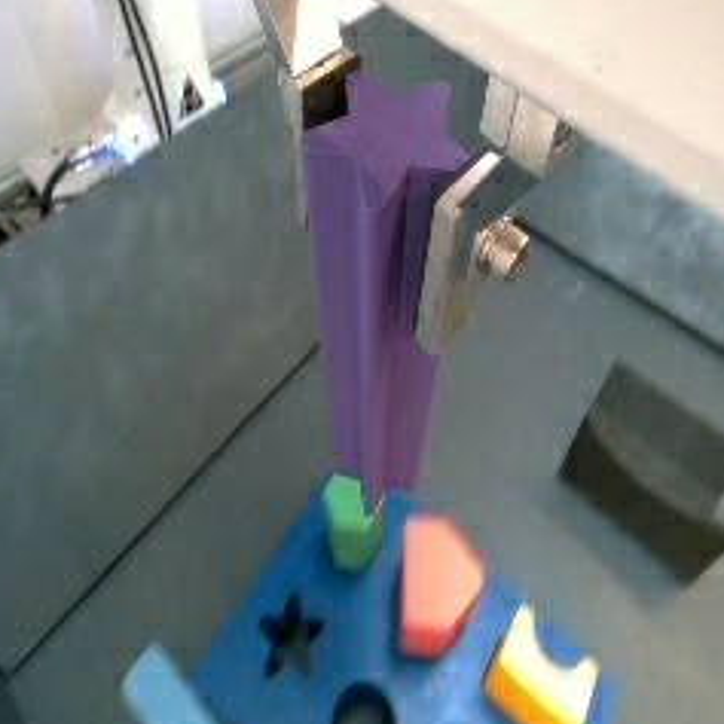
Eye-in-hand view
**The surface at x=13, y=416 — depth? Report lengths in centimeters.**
around 35.9 cm

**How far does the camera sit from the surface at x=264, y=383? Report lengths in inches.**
around 19.1 in

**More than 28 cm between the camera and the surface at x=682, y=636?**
yes

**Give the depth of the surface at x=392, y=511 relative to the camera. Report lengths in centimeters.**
around 37.8 cm

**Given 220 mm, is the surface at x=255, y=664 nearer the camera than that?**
no

